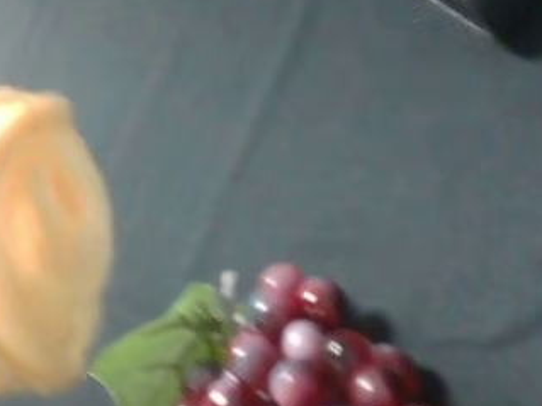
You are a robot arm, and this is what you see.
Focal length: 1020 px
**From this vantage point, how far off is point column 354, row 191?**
about 41.9 centimetres

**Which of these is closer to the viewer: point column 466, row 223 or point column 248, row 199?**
point column 466, row 223

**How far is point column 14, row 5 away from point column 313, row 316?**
about 34.9 centimetres

